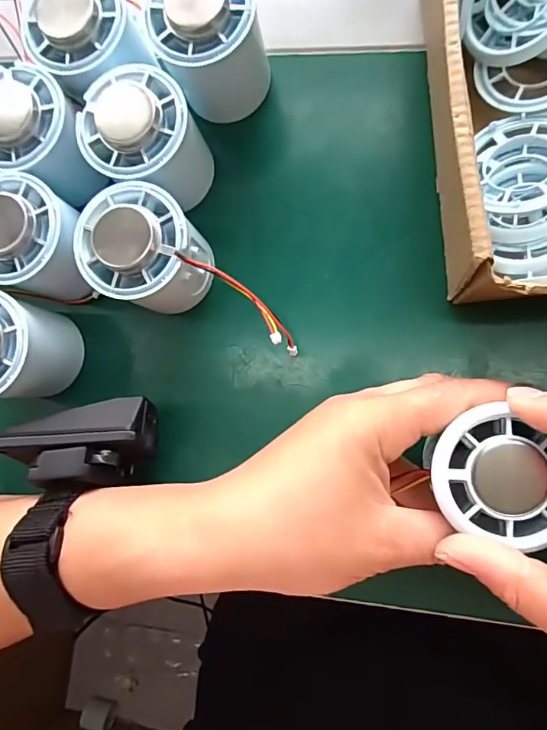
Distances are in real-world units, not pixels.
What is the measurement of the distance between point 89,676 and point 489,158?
1.159m

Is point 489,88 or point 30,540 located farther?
point 489,88

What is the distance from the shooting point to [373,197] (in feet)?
0.842

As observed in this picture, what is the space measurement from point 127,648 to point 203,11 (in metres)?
1.100

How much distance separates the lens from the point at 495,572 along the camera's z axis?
0.165 metres

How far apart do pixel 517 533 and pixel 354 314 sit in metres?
0.131

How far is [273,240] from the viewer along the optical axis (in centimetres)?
26.3

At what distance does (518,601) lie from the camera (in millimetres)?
161

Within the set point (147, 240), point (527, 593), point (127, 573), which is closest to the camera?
point (527, 593)

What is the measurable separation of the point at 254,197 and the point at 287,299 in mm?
63

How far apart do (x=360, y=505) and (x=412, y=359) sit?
0.098 m

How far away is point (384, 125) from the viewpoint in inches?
10.13

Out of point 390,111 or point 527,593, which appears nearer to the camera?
point 527,593

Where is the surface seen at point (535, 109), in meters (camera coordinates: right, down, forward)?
(0.125, -0.121, 0.218)

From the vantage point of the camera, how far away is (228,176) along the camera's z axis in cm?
27.0

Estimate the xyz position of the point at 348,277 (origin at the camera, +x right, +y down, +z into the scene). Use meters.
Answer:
(0.042, -0.048, 0.256)

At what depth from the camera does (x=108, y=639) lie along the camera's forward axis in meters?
0.982

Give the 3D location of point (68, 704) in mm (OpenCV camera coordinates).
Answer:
(-421, 698, 968)

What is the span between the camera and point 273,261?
0.261m

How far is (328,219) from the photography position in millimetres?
261

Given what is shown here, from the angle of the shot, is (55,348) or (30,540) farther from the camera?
(55,348)

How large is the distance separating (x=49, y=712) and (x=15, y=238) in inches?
39.33

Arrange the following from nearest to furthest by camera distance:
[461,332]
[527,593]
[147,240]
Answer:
[527,593]
[147,240]
[461,332]
